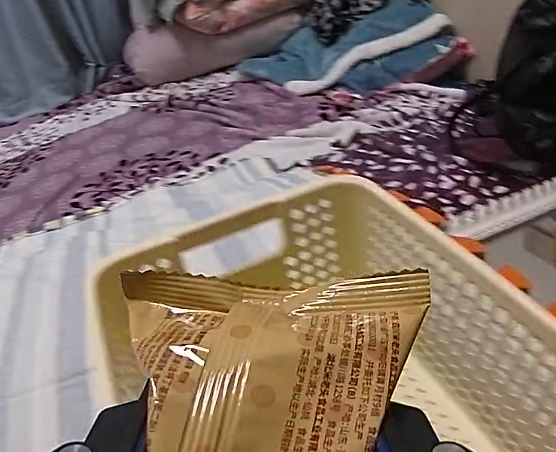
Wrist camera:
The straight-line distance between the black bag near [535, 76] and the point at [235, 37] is 35.8 inches.
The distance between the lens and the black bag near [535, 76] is 25.3 inches.
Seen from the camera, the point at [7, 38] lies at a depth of 50.1 inches.
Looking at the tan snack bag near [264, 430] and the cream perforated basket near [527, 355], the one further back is the cream perforated basket.
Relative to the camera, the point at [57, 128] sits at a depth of 48.0 inches.
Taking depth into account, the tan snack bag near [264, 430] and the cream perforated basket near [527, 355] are 6.7 inches apart.
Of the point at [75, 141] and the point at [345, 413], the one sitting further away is the point at [75, 141].
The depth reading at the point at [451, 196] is 26.2 inches.
